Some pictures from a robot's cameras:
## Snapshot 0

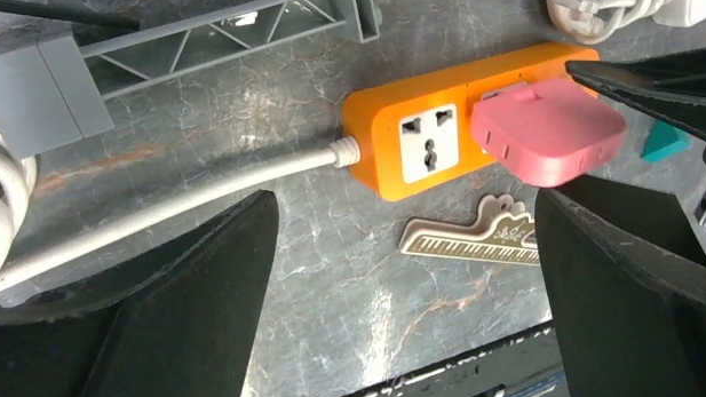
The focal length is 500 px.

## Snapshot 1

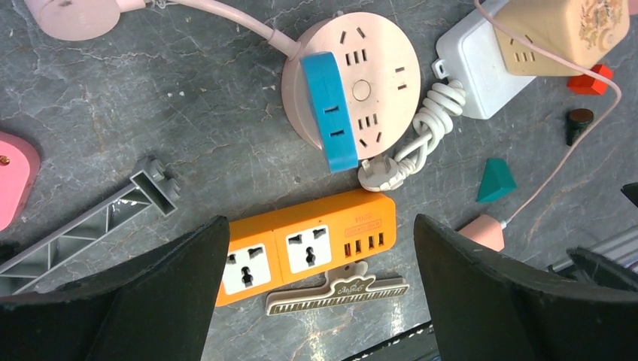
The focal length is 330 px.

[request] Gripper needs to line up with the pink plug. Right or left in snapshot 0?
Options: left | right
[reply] right
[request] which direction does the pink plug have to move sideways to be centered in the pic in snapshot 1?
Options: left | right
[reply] right
